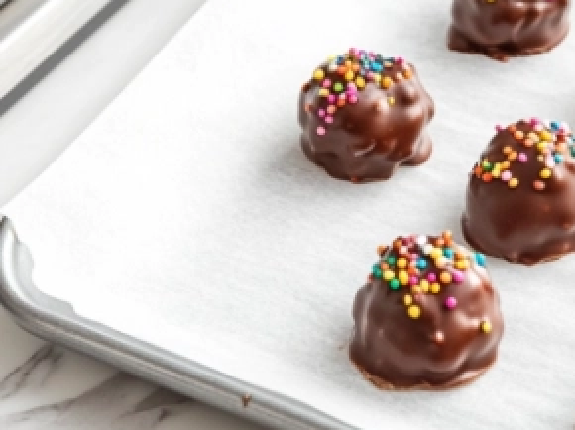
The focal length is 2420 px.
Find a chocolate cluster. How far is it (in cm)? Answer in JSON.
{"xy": [425, 316], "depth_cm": 54.3}
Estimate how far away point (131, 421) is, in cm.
54.1
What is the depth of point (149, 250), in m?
0.58
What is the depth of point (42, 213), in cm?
57.8
